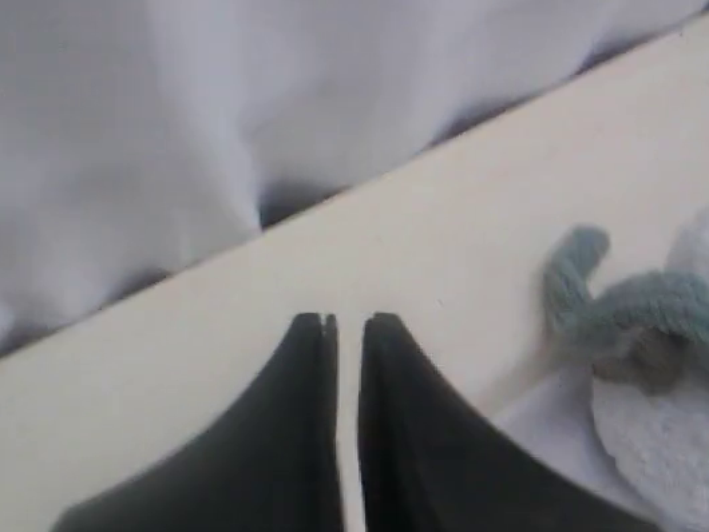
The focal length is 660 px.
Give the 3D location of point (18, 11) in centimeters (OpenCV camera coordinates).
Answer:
(-13.7, -10.4, 26.4)

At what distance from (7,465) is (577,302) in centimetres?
38.9

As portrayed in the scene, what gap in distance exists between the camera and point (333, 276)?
1.618 ft

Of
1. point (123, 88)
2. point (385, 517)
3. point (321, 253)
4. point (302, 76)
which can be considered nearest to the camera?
point (385, 517)

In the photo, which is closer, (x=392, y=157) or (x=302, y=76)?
(x=302, y=76)

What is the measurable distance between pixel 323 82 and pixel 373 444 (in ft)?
1.194

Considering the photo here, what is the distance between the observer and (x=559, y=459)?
1.461ft

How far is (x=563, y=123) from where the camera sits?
59.0 cm

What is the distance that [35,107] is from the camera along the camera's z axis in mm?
309

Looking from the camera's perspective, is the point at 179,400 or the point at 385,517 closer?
the point at 385,517

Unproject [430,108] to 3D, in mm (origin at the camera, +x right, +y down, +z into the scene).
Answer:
(61, -126, 522)

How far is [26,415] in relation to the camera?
1.425 feet

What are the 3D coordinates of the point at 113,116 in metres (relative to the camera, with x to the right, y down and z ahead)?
(-0.126, -0.078, 0.340)

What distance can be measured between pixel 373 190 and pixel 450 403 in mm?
453

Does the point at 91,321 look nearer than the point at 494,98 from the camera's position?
Yes

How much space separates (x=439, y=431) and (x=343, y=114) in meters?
0.401

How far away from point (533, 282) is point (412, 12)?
0.726ft

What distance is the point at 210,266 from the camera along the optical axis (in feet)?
1.642

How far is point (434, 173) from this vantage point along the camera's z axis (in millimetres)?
549

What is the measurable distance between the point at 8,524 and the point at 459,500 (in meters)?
0.420

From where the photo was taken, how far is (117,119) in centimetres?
34.3

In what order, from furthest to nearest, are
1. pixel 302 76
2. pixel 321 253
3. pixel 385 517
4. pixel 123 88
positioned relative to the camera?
1. pixel 321 253
2. pixel 302 76
3. pixel 123 88
4. pixel 385 517

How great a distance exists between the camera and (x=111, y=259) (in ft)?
1.455
